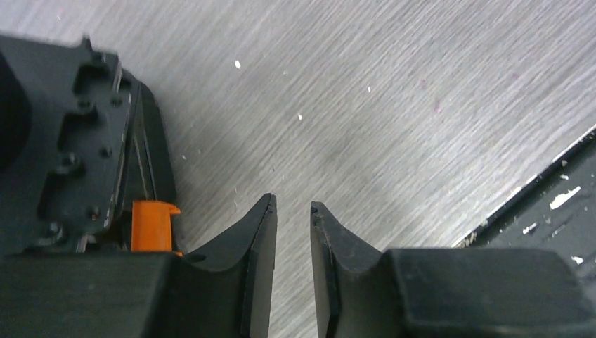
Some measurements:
Could you estimate how far the spot at pixel (407,215) is from the camera?

Depth: 19.4 cm.

What's the distance between the spot at pixel (256,277) and the spot at pixel (365,62)?

Approximately 16.7 cm.

How far does the spot at pixel (443,35) sit from the spot at pixel (490,217)?

Somewhere around 11.6 cm.

Find the depth of the spot at pixel (365,62).

Roughly 20.1 cm from the viewpoint.

does the spot at pixel (443,35) exceed 30 cm in distance from the camera
(Y/N)

N

Which is at a greater distance from the camera, the spot at pixel (490,217) or the spot at pixel (188,179)?

I'd go with the spot at pixel (188,179).

